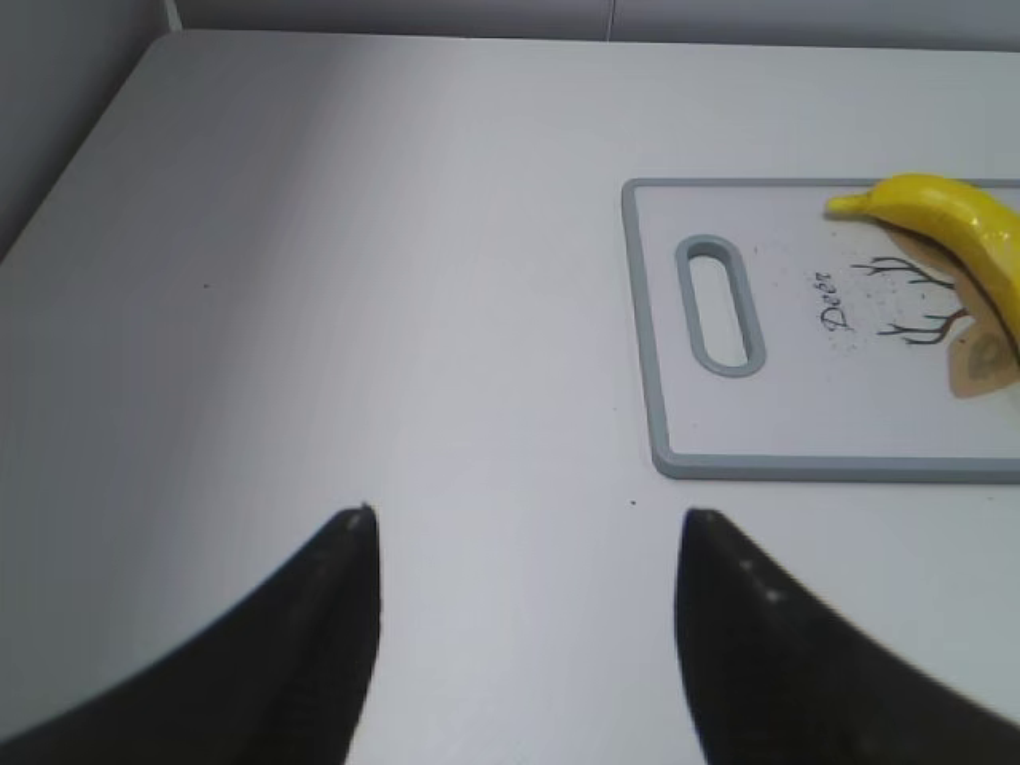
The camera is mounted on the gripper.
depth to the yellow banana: 45.1 centimetres.
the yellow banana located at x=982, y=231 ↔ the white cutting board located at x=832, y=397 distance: 14.3 centimetres.
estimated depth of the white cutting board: 41.1 centimetres.
